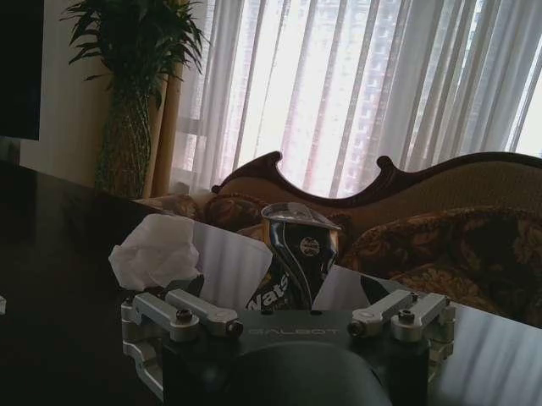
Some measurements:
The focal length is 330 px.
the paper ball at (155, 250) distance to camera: 27.8 centimetres
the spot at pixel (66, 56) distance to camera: 230.9 centimetres
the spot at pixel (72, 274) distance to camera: 30.2 centimetres
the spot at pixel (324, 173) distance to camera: 226.2 centimetres
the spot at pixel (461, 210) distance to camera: 124.3 centimetres
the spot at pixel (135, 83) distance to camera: 191.3 centimetres
